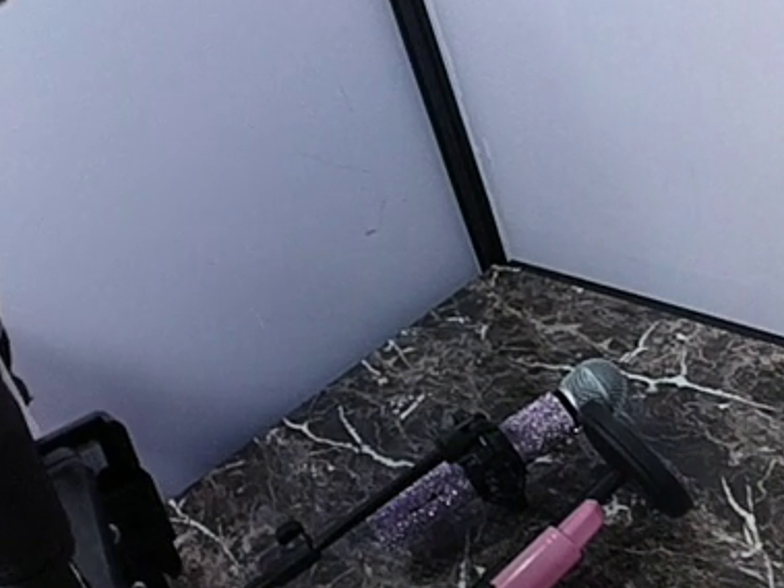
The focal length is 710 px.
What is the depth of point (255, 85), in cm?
72.8
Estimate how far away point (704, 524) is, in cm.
50.5
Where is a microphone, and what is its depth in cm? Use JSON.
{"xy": [489, 473], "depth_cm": 52.3}
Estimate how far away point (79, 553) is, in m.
0.148
